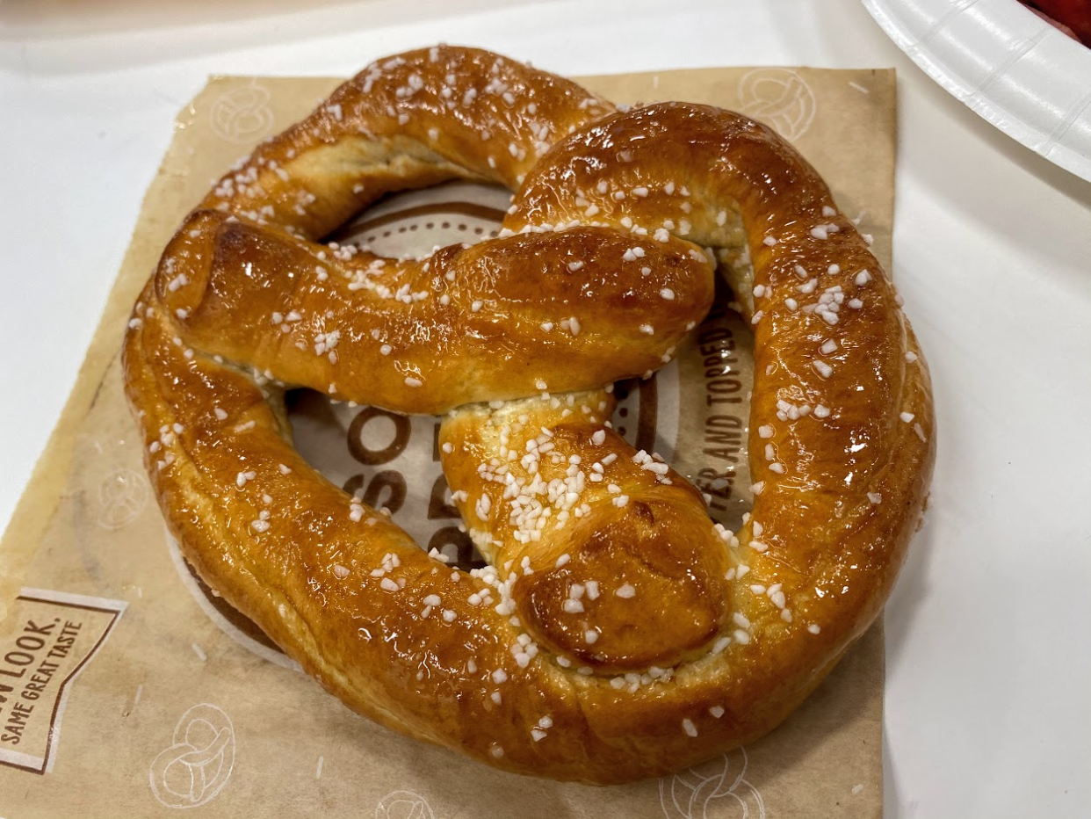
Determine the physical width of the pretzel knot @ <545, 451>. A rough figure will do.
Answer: 14 centimeters
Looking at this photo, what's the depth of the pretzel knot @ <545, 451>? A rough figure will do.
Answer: 19 centimeters
